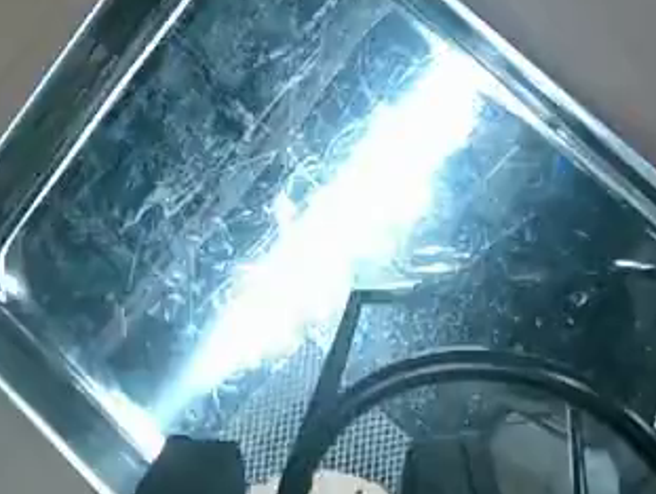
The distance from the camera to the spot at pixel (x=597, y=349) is twenty-six centimetres.
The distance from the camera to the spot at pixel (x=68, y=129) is thirty centimetres.
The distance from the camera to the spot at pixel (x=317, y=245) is twenty-eight centimetres.
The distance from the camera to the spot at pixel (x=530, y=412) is twenty-six centimetres.
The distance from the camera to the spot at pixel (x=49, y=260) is thirty-one centimetres.
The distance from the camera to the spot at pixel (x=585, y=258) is twenty-five centimetres.
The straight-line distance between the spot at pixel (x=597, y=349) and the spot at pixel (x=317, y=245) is ten centimetres.
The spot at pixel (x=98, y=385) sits thirty-one centimetres from the camera.
